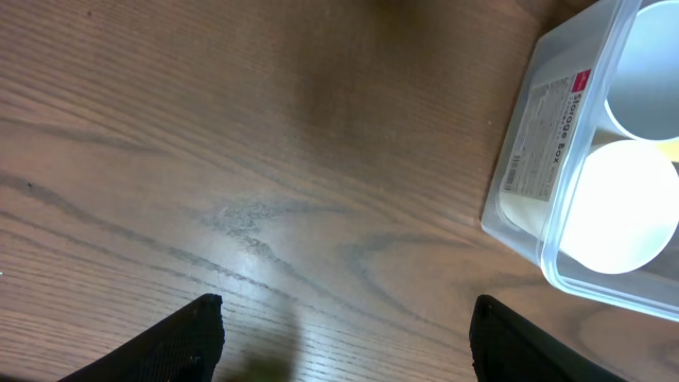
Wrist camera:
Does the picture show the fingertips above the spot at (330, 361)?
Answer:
Yes.
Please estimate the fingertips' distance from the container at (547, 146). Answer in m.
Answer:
About 0.186 m straight-line.
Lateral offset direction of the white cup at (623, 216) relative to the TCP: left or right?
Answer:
Right, judging by the image.
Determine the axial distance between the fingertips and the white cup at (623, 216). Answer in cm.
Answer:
The white cup at (623, 216): 10.3 cm.
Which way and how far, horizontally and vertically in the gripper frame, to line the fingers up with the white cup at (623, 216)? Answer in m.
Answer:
It's 0.162 m right and 0.028 m down.
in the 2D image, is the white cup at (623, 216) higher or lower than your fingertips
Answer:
In the 2D image, the white cup at (623, 216) appears higher than the fingertips.
